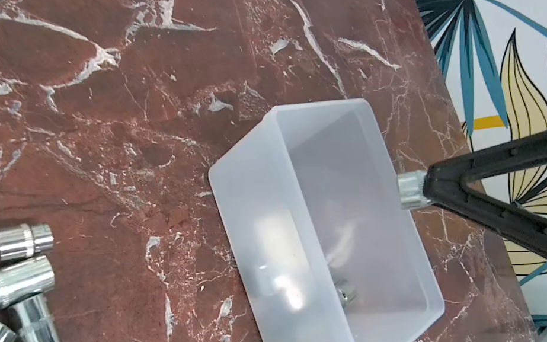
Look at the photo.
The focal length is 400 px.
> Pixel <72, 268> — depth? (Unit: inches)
7.3
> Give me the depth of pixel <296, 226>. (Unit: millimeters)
226
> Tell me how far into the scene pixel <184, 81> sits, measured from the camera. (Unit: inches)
11.5
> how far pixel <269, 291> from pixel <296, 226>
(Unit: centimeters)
4.8
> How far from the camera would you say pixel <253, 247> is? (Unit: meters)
0.252
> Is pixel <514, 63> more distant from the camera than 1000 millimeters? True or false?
false
